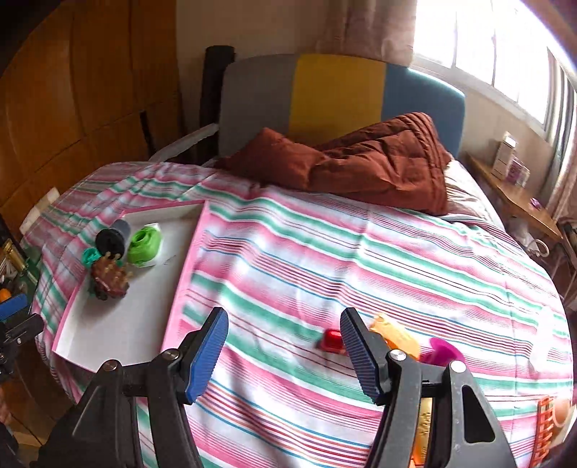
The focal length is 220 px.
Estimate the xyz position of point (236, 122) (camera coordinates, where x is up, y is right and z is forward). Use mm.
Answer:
(614, -223, 907)

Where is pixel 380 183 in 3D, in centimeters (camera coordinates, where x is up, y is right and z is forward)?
(12.7, 18.1, 37.2)

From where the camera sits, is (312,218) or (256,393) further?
(312,218)

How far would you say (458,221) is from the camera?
0.392 m

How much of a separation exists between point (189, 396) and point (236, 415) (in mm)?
147

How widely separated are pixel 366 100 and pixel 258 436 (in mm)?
990

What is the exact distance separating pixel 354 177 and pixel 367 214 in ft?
0.237

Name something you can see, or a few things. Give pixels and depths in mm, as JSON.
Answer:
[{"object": "rust-brown quilt", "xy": [360, 165], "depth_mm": 377}, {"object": "magenta cup", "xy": [442, 352], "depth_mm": 173}]

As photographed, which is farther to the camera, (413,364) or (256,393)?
(256,393)

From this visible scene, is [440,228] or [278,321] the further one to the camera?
[440,228]

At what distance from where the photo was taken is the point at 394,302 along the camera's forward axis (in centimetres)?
25.4

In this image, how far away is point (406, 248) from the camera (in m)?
0.318

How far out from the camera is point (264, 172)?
1.377 ft

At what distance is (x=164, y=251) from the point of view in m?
0.303

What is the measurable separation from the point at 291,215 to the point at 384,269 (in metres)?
0.173

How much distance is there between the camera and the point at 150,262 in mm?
270

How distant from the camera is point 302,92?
0.744m

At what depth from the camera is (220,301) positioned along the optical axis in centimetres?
23.9
